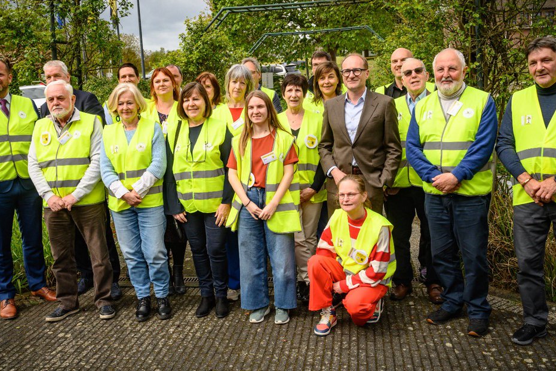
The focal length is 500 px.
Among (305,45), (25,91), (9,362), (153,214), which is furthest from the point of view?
(305,45)

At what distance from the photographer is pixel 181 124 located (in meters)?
4.47

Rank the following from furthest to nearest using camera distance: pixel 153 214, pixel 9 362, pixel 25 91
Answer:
pixel 25 91, pixel 153 214, pixel 9 362

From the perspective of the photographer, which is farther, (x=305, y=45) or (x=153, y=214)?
(x=305, y=45)

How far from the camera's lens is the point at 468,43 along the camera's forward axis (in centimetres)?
544

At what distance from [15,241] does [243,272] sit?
111 inches

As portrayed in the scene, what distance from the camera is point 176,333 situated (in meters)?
4.09

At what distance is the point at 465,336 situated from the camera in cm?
383

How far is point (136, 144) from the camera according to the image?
431 cm

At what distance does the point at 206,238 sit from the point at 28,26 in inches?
190

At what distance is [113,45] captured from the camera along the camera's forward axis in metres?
8.60

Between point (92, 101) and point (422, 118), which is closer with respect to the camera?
point (422, 118)

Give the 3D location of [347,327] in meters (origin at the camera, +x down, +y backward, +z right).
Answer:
(1.14, -4.09, 0.56)

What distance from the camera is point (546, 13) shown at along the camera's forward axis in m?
5.67

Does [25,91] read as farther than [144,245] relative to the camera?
Yes

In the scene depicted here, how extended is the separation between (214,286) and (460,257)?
234cm

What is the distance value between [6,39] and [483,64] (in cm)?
647

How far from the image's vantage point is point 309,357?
11.9ft

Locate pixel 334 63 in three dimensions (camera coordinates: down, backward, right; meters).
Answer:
(-1.23, -5.04, 0.57)

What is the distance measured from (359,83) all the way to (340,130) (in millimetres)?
440

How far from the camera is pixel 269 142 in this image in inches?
166

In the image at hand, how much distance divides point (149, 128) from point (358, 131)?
1.82 m

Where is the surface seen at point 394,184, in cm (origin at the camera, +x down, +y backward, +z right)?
(-1, -450, 103)
